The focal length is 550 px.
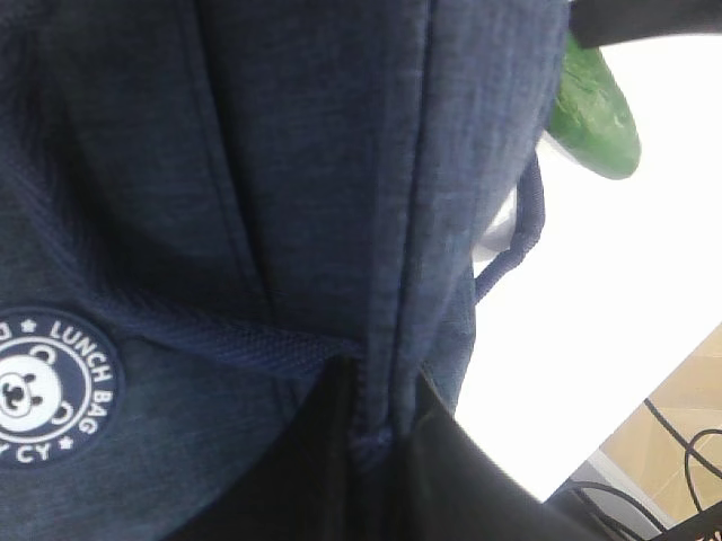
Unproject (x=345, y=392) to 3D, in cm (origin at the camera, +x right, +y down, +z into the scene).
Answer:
(-0.3, 2.5, 9.9)

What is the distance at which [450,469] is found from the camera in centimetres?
7.7

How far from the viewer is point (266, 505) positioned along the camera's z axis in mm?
68

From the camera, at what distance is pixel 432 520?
6.5cm

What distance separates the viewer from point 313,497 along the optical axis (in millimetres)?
70

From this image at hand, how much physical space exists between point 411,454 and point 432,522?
0.017m

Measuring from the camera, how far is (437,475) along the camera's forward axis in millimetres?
75

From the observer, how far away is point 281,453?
0.081 metres

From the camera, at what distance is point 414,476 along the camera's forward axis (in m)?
0.075

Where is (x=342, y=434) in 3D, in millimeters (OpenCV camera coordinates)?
(-3, 28, 86)

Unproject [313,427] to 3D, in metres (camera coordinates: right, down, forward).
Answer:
(-0.008, 0.028, 0.088)

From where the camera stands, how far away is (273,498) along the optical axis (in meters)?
0.070

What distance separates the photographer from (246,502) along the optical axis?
0.226 feet

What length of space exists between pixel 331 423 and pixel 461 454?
21 millimetres
